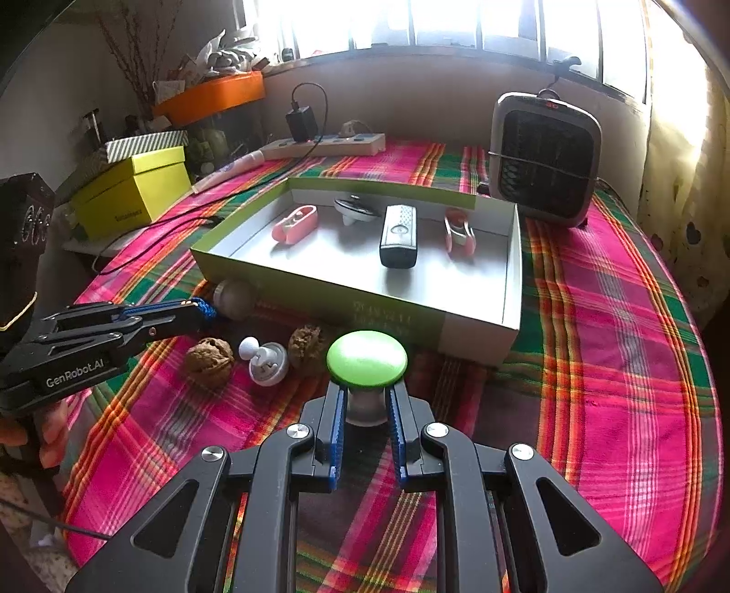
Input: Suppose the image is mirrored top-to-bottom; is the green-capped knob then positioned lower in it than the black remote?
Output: No
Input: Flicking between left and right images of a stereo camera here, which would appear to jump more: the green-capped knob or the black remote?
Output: The green-capped knob
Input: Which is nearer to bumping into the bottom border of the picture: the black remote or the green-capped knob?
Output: The green-capped knob
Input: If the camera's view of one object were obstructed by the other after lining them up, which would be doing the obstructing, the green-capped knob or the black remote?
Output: The green-capped knob
